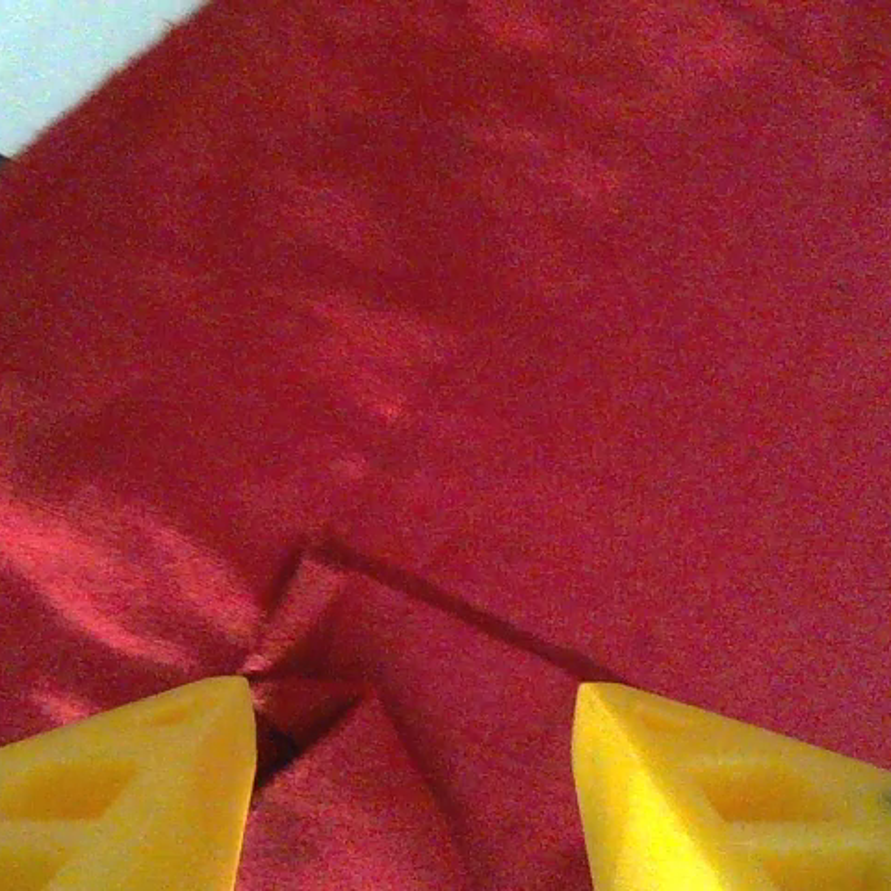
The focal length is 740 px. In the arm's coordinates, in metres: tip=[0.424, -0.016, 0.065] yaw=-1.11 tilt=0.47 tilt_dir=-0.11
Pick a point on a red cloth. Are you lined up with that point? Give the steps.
Red cloth: at (420, 362)
Spot straight below the gripper: (342, 607)
Gap right in the image ≈ 0.016 m
Gap up in the image ≈ 0.047 m
Image right, in the arm's axes = (cos(yaw), sin(yaw)) = (cos(-1.11), sin(-1.11)) = (0.445, -0.896)
Image up, in the arm's axes = (-sin(yaw), cos(yaw)) = (0.896, 0.445)
Move = gap right × image right + gap up × image up = 0.016 × (0.445, -0.896) + 0.047 × (0.896, 0.445) = (0.049, 0.007) m
Target = tip + move = (0.424, -0.016) + (0.049, 0.007) = (0.473, -0.009) m
Length of the move = √(0.049² + 0.007²) = 0.049 m
Lined up (within 0.02 m)? 0.049 ≥ 0.02, so no
